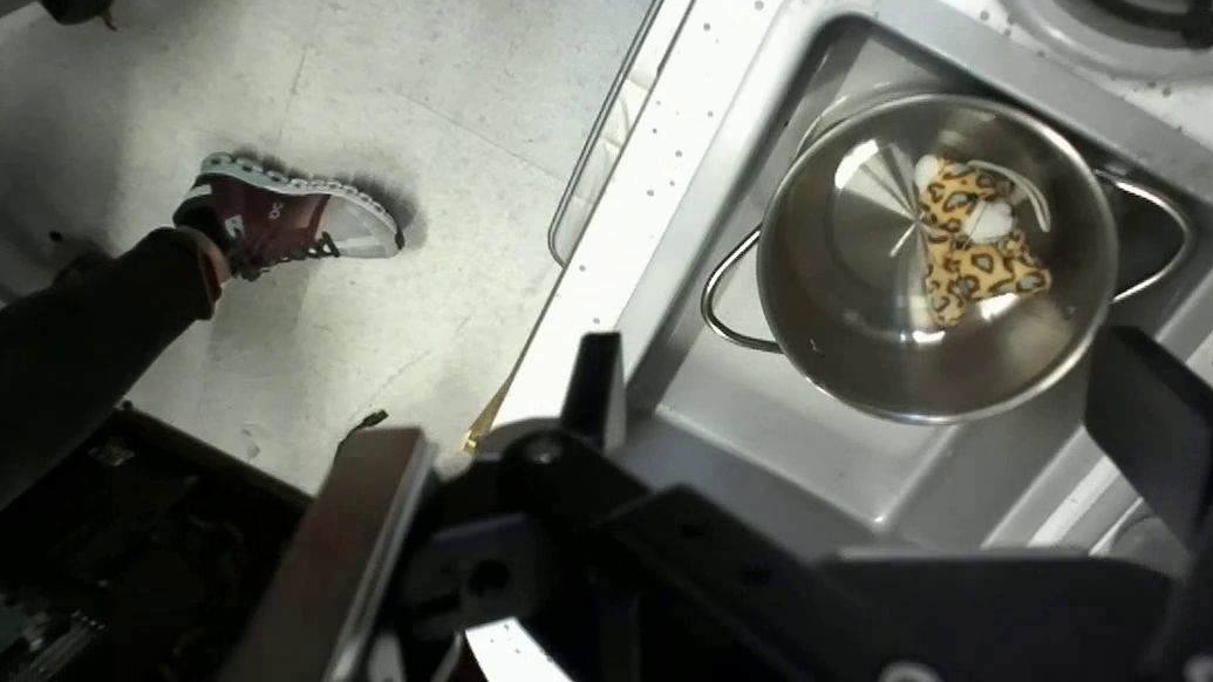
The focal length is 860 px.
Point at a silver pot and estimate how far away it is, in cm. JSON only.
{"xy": [859, 355], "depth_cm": 34.1}
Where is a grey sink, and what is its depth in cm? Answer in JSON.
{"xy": [771, 449], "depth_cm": 40.5}
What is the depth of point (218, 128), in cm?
100.0
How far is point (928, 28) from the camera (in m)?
0.283
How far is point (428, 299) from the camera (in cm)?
102.6
